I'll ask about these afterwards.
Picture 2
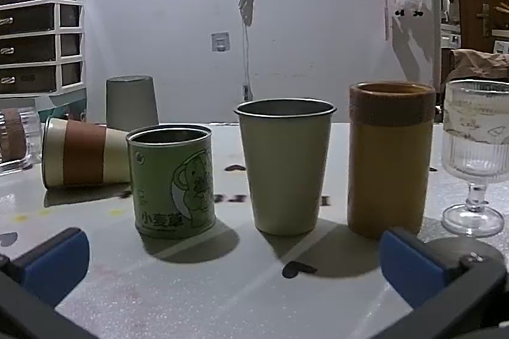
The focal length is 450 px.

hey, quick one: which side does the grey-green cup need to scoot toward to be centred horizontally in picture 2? right
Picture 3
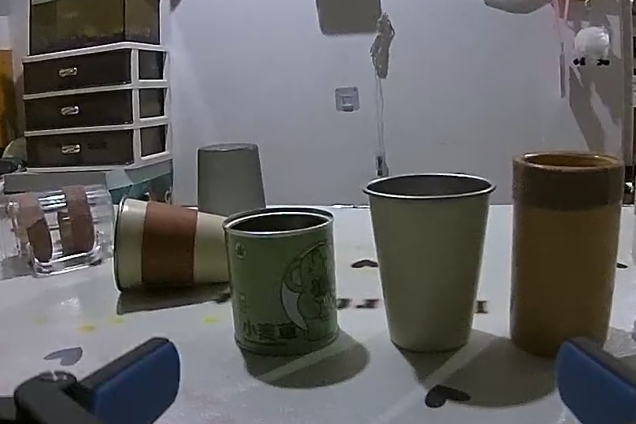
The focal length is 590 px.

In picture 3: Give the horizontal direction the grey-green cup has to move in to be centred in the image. left
